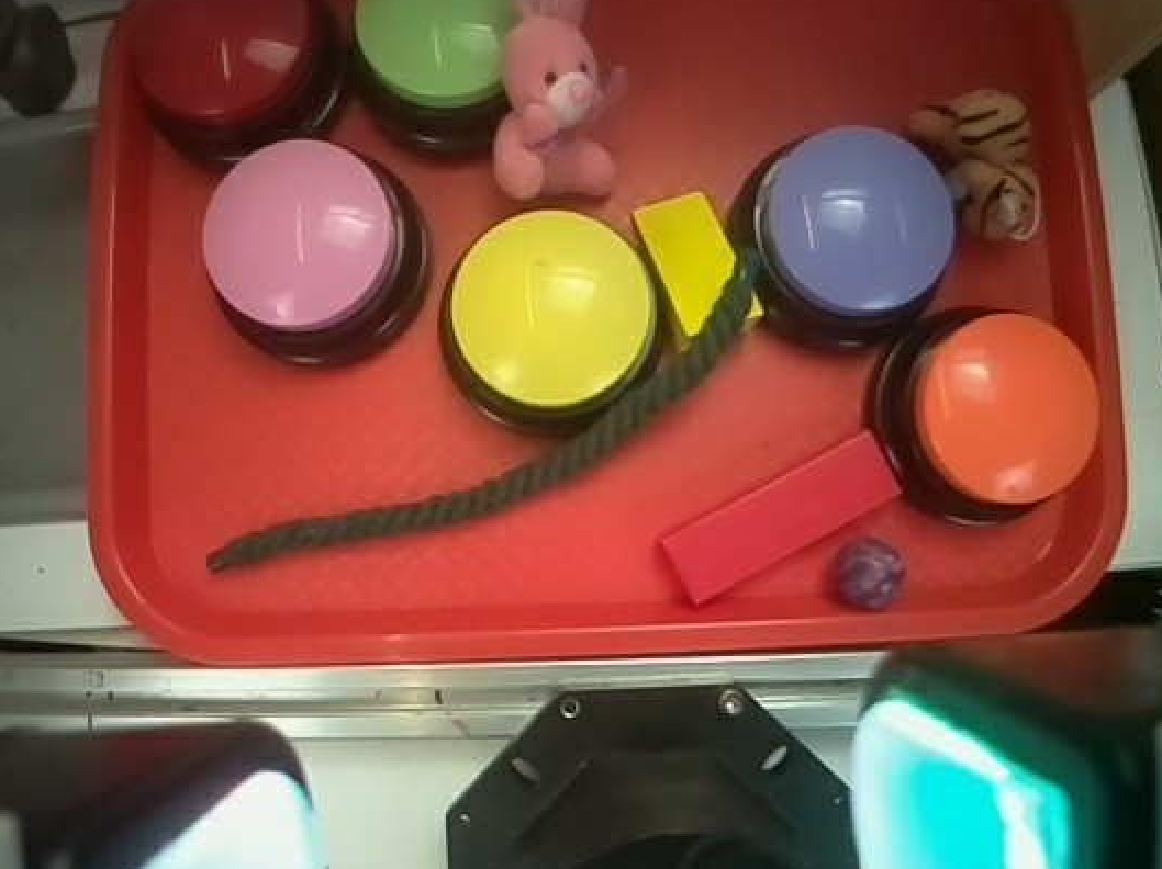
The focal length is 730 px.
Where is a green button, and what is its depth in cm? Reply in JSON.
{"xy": [431, 23], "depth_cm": 26.0}
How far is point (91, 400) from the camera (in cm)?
27.2
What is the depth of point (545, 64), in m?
0.243
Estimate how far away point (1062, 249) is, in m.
0.298
